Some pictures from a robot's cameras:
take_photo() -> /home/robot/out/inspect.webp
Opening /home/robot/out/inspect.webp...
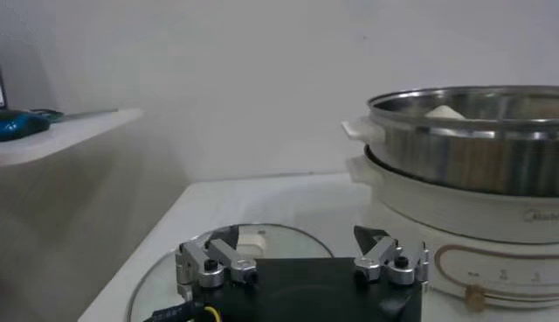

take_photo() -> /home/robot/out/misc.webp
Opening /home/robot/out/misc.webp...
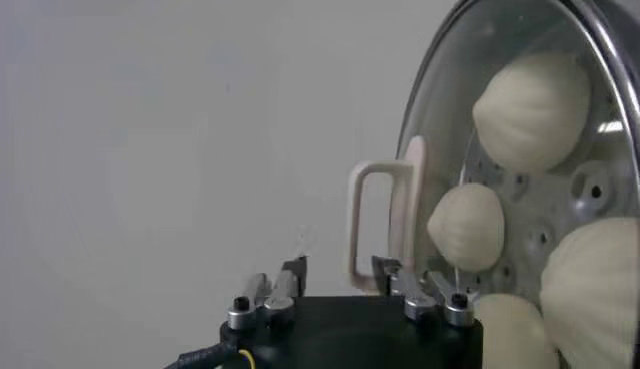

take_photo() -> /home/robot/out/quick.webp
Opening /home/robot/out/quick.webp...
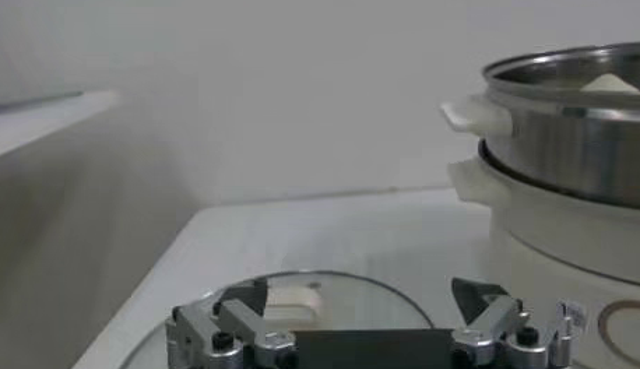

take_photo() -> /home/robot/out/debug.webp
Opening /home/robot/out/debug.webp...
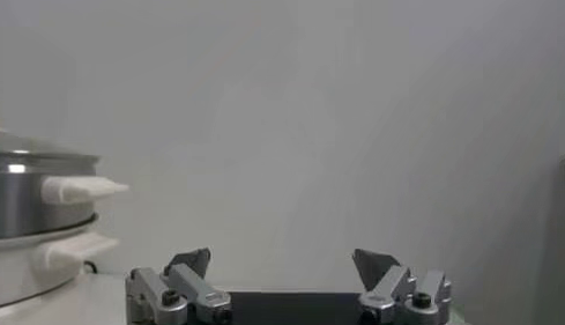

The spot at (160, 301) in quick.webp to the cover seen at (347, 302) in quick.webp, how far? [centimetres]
21.3 cm
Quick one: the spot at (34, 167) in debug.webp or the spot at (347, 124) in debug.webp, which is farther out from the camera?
The spot at (347, 124) in debug.webp
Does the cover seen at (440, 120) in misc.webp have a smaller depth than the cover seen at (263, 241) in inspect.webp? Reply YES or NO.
YES
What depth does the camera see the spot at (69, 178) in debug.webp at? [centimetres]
34.6 cm
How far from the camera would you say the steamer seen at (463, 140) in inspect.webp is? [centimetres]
27.7 cm
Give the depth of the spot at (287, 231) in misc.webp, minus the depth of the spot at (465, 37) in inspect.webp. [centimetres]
-9.8 cm
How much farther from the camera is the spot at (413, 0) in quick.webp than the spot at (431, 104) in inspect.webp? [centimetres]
15.7 cm
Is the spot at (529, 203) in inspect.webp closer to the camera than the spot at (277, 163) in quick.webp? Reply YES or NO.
YES
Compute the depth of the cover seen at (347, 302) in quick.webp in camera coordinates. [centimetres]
46.9 cm
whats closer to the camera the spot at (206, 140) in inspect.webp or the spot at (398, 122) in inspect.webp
The spot at (398, 122) in inspect.webp
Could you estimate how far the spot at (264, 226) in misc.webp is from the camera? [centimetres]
54.3 cm
